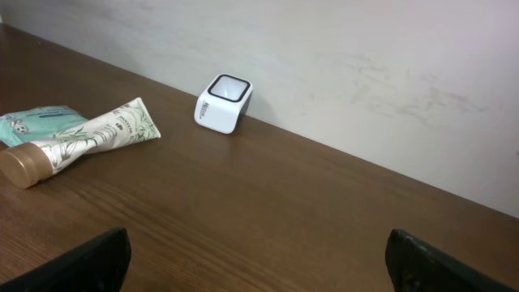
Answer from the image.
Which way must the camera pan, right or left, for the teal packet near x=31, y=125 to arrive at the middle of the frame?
left
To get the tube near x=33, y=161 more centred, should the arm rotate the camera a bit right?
no
